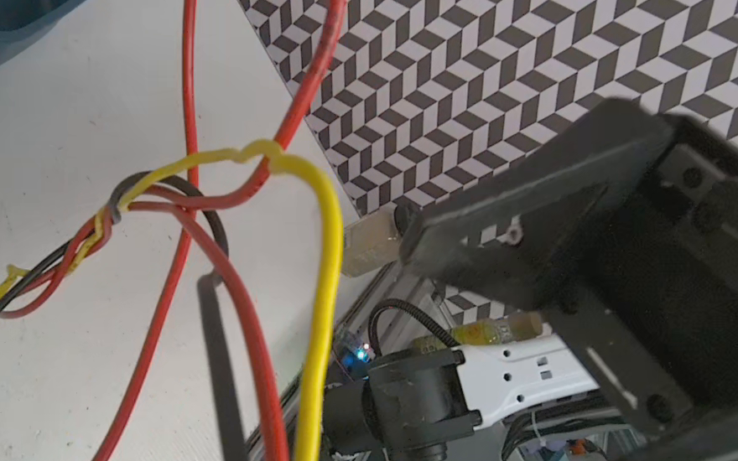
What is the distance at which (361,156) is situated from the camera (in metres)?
0.77

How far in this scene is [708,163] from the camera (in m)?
0.17

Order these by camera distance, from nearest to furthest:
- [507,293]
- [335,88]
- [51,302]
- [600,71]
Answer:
[507,293], [51,302], [600,71], [335,88]

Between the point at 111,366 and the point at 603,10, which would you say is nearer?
the point at 111,366

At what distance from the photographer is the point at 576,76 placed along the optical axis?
0.67 metres

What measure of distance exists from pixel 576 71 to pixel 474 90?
0.10m

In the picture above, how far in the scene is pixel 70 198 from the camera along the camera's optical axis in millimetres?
434

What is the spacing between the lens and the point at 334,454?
1.660 feet

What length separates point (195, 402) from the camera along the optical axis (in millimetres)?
455

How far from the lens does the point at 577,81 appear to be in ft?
2.19

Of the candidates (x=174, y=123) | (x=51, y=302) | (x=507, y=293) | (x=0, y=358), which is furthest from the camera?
(x=174, y=123)

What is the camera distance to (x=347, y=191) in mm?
796

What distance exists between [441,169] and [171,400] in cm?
44.4

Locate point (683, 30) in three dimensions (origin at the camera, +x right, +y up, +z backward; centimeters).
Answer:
(28.5, 17.4, -62.2)

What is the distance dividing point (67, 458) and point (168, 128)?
33.3cm

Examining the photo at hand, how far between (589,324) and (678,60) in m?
0.53

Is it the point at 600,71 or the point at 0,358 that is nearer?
the point at 0,358

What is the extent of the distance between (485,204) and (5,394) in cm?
34.5

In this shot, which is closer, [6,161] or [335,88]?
[6,161]

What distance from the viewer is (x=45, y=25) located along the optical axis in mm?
383

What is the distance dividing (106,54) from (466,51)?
393 mm

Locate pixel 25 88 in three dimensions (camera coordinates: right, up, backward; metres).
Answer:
(-0.291, 0.113, -0.445)

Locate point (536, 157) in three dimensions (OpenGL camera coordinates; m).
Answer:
(0.043, 0.017, -0.166)
